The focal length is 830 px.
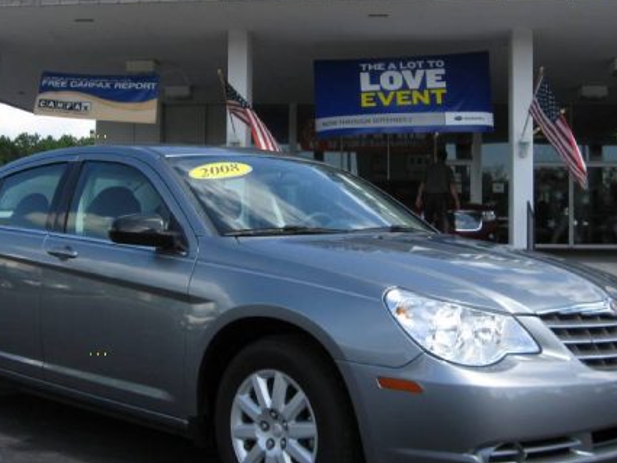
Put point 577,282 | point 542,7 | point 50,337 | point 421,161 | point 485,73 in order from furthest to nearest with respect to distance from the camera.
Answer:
point 421,161, point 485,73, point 542,7, point 50,337, point 577,282

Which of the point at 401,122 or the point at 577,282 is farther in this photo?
the point at 401,122

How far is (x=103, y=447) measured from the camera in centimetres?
469

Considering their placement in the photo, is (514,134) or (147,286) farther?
(514,134)

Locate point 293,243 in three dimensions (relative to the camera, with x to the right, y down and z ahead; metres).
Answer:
(-0.07, 0.05, 3.97)

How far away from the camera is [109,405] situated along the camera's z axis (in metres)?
4.29

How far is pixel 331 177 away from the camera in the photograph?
5079 millimetres

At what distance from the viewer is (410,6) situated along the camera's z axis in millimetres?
12245

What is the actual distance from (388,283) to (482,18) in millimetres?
10367

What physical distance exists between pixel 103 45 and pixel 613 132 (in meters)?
13.0

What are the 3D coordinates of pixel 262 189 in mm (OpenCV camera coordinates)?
(-255, -231, 4538)

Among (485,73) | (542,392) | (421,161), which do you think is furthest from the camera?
(421,161)

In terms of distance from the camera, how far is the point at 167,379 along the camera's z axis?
4.00 m

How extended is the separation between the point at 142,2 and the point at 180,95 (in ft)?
24.0

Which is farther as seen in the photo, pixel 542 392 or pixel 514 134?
pixel 514 134

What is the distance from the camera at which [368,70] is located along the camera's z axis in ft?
48.8

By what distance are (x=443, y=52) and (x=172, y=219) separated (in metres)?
11.9

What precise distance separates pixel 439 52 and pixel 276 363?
12.5 metres

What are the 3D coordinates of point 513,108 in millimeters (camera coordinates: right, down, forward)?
(3386, -2049, 13855)

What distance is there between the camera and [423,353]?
323 cm

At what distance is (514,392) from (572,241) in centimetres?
1860

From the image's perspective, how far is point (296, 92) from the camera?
19.9 m

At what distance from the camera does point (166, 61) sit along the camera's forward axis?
16.6m
